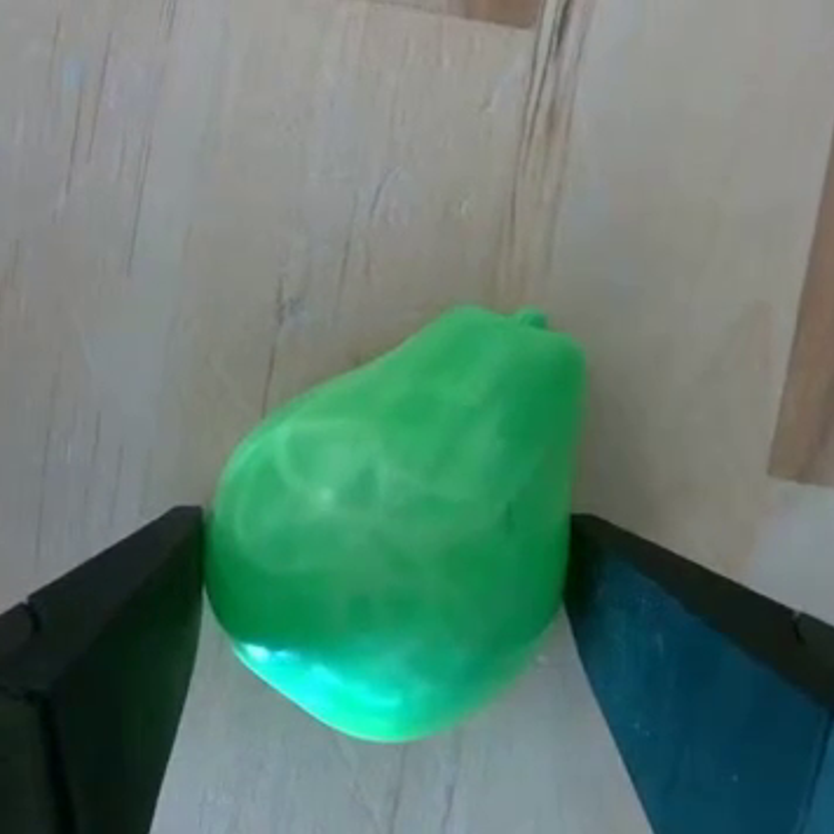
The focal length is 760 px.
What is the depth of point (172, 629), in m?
0.087
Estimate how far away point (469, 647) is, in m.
0.089
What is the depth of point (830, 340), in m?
0.102
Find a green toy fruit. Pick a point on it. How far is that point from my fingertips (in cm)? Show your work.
Where the fingertips would meet: pixel (384, 556), depth ≈ 11.0 cm
Green toy fruit: pixel (390, 514), depth ≈ 8.8 cm
Forward = object depth - fingertip depth = 8.8 - 11.0 = -2.2 cm
Right of the fingertips ≈ -0.1 cm
Down from the fingertips ≈ -0.9 cm
Straight-line distance = √(forward² + right² + down²) = √((-2.2)² + (-0.1)² + (-0.9)²) = 2.4 cm
